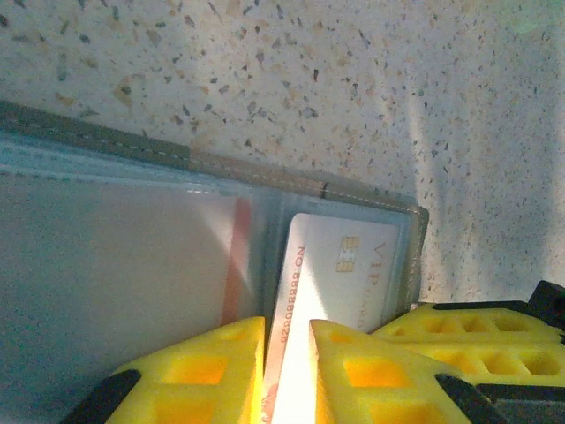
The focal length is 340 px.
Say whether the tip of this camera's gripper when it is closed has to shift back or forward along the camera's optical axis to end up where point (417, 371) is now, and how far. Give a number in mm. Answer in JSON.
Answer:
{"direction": "back", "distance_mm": 29}

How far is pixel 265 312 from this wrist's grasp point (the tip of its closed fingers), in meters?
0.009

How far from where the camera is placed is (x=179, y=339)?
3.23 inches

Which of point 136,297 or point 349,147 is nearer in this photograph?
point 136,297

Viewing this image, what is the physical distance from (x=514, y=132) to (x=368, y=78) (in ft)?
0.41

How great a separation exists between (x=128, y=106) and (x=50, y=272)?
3.8cm

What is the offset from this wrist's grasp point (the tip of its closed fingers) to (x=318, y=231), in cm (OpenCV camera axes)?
(0.9, -2.8, 0.6)

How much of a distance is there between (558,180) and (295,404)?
24.9cm

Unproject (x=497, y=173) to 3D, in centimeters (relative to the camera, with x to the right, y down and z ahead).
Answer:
(11.7, -2.1, 18.5)

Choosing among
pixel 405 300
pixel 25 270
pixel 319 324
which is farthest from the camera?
pixel 405 300

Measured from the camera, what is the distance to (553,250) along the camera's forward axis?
0.825 ft

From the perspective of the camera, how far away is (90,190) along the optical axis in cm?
6.8

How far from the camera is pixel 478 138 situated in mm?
169

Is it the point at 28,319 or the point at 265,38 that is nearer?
the point at 28,319

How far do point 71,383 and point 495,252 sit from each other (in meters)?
0.21

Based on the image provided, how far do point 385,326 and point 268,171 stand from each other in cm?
7.1

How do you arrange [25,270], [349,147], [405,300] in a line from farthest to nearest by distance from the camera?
[405,300] → [349,147] → [25,270]

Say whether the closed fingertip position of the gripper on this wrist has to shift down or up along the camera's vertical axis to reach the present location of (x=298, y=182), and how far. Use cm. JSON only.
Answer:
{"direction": "up", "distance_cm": 4.3}

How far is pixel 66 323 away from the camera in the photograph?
0.222 ft

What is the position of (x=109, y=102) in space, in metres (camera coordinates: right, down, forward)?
(-0.038, -0.024, 0.075)

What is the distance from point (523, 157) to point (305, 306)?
182 millimetres

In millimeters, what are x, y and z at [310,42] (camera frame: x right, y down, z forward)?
(8, -51, 104)

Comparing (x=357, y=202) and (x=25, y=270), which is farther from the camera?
(x=357, y=202)

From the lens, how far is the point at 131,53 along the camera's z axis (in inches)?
2.99

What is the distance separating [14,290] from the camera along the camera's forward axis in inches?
2.44

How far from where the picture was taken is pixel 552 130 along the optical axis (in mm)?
225

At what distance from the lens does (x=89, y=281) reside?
0.07 metres
